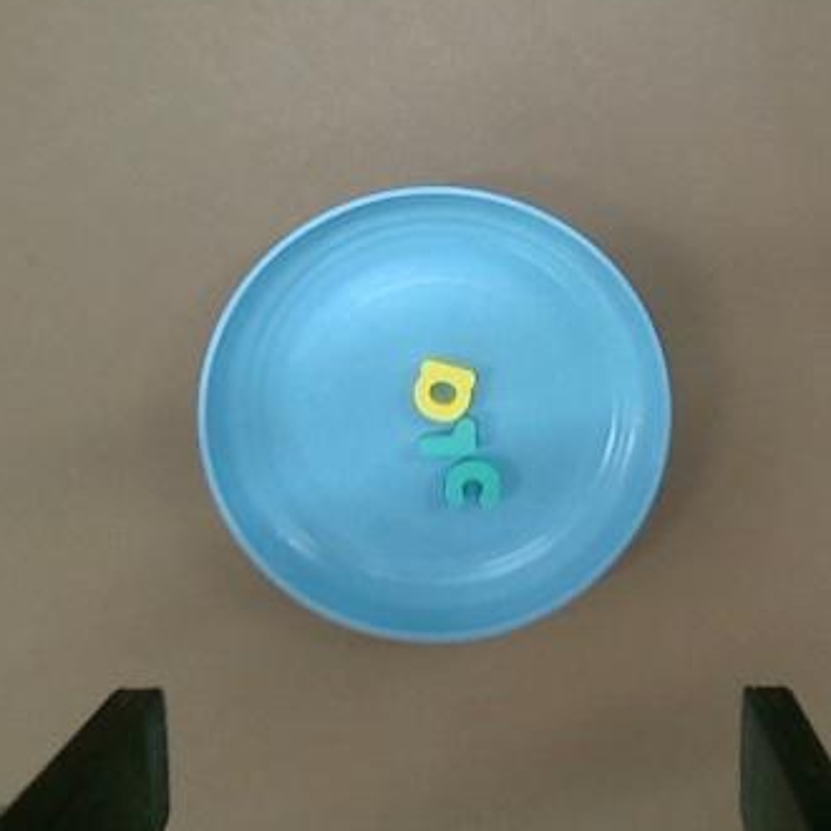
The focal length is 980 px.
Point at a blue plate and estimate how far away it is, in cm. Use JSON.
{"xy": [401, 278], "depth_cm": 41.7}
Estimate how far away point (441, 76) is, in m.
0.41
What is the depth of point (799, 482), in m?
0.45
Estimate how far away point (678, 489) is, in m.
0.45
